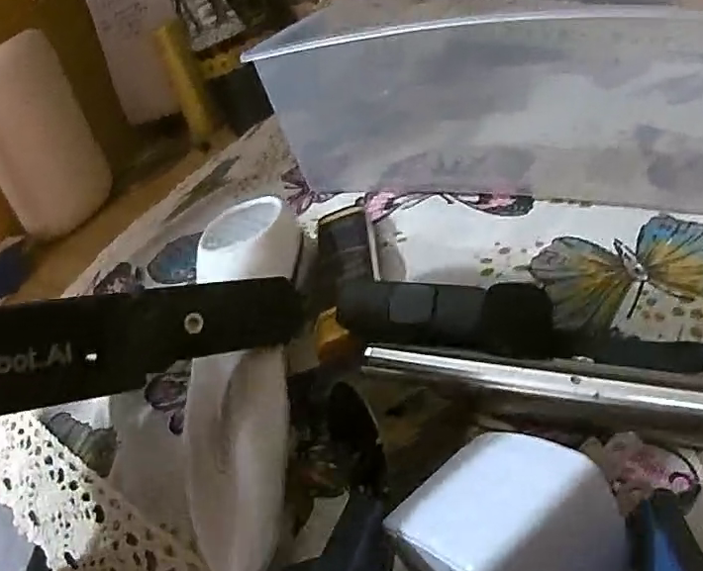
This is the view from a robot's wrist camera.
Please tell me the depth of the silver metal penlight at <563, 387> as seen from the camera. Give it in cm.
About 13.2 cm.
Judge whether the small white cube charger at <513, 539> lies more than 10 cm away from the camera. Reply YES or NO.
NO.
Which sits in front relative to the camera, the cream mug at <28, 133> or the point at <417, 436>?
The point at <417, 436>.
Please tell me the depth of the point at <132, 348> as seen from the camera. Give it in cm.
About 11.7 cm.
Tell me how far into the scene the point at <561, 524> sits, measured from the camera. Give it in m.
About 0.085 m.
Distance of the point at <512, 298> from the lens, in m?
About 0.153 m.
